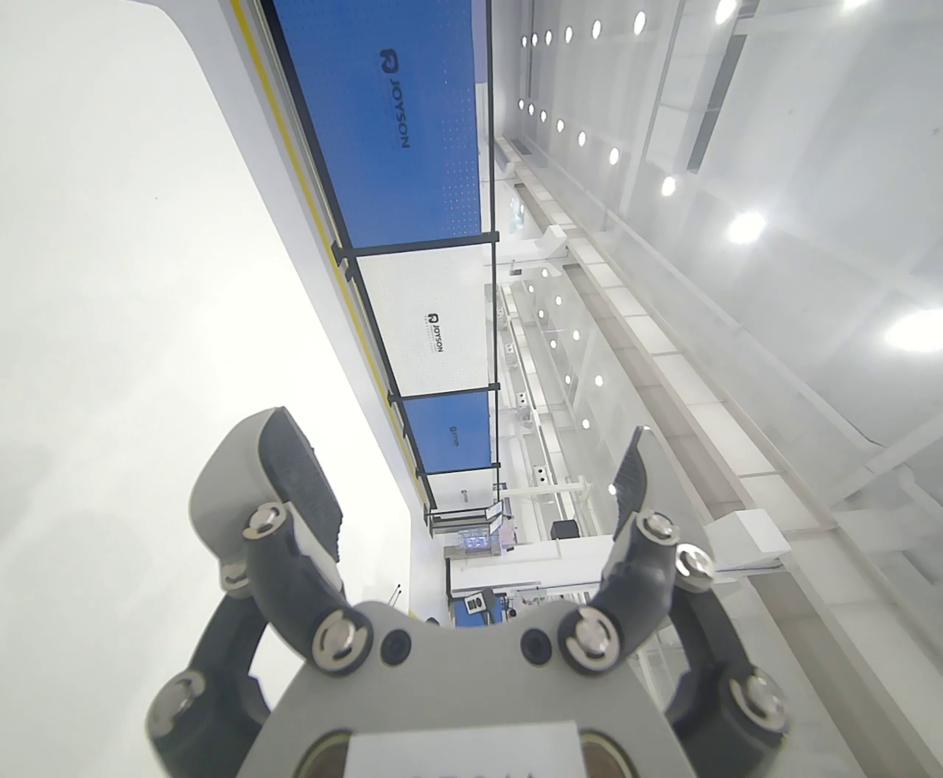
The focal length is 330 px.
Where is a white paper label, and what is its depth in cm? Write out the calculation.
Location: (525, 749)
Edge pixels: (348, 749), (580, 749)
Size in pixels = 580 − 348 = 232 px
Actual size ≈ 3.3 cm
Depth = focal length × actual size / size in pixels = 330 × 3.3 / 232 = 4.7 cm
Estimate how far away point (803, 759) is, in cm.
236.5
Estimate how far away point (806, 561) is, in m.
2.77
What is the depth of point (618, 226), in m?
5.13
